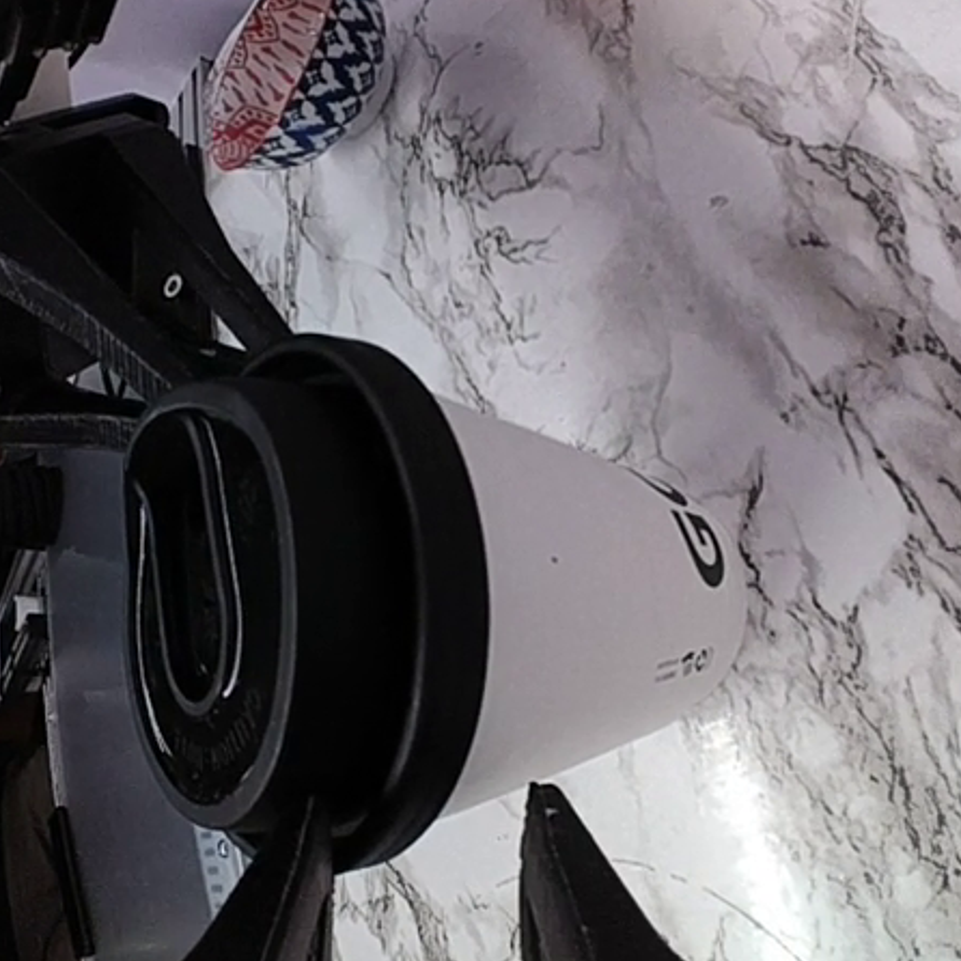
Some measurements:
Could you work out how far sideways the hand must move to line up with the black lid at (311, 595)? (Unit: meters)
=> Left 0.013 m
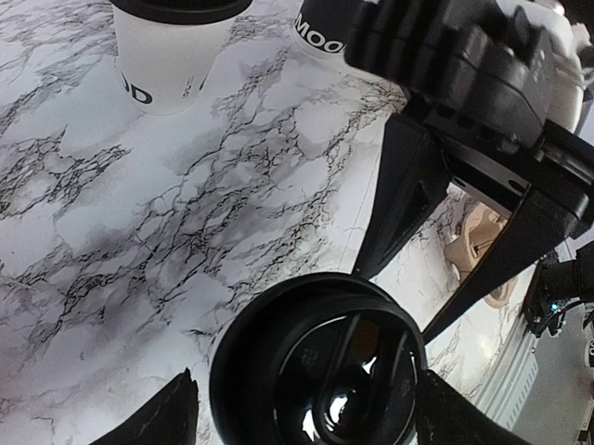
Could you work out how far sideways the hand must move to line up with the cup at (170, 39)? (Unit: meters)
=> Left 0.071 m
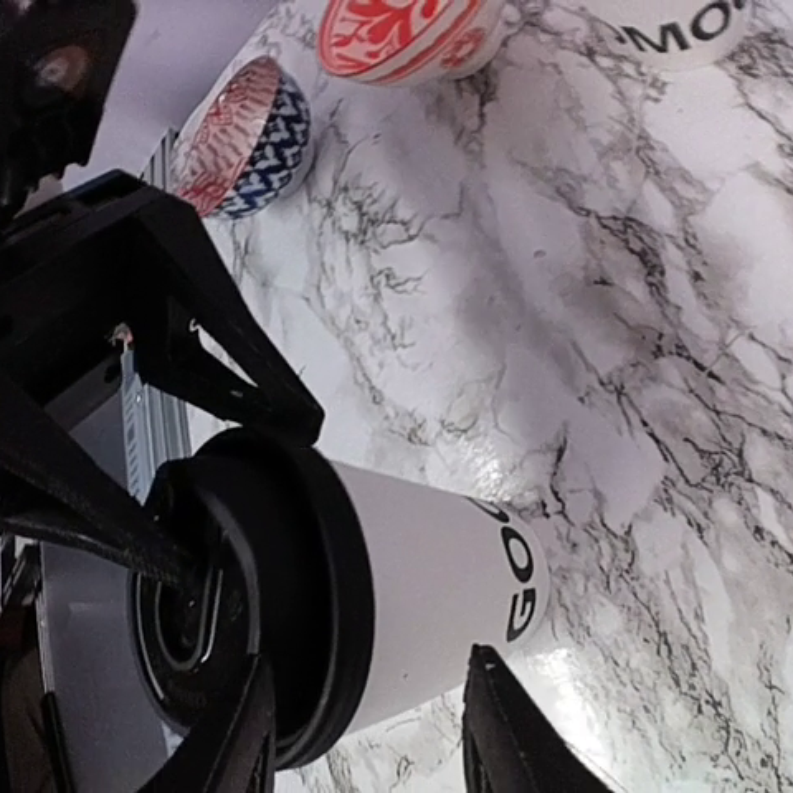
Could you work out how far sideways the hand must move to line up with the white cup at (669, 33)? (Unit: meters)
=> Right 0.109 m
